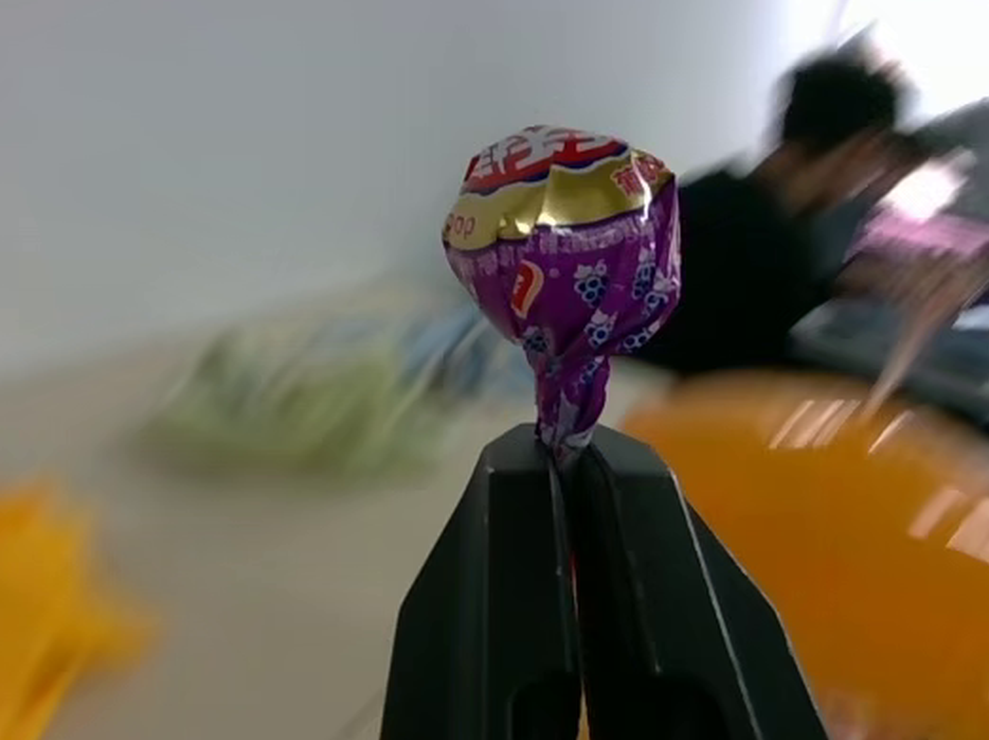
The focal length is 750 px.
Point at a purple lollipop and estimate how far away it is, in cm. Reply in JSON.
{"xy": [561, 246], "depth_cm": 8.1}
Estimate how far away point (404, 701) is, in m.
0.06
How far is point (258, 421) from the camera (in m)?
0.46
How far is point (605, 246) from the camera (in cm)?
8.2
